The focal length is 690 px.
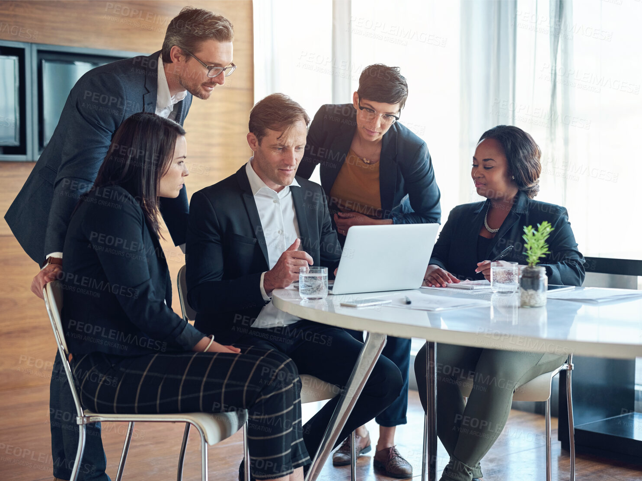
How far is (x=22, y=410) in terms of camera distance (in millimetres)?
3502

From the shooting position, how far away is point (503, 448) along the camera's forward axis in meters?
2.83

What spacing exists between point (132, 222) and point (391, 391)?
0.91 metres

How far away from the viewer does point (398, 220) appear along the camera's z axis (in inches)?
104

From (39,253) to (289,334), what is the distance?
85cm

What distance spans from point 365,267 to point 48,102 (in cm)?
295

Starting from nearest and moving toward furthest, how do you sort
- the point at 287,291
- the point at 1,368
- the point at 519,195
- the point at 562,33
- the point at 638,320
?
the point at 638,320 → the point at 287,291 → the point at 519,195 → the point at 562,33 → the point at 1,368

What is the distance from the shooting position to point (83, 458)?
2057 millimetres

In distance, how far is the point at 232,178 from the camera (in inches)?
84.6

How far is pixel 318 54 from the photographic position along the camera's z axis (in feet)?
14.7

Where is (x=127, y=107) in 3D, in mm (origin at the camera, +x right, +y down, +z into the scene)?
(-604, -415, 2158)

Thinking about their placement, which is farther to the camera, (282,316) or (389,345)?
(389,345)

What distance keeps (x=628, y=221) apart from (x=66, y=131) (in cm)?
225

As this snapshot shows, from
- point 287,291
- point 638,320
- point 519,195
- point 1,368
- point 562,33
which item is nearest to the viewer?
point 638,320

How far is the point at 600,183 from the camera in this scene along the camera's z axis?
9.88ft

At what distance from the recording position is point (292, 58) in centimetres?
473

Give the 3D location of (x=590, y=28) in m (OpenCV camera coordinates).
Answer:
(1.17, -0.92, 3.01)

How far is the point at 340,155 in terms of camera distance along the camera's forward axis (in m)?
2.65

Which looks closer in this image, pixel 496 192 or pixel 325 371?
pixel 325 371

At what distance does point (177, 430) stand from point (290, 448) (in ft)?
5.40

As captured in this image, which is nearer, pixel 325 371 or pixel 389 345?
pixel 325 371

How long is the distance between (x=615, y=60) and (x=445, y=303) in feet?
5.97

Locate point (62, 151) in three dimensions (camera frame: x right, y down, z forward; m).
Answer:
(-0.80, -0.28, 2.13)
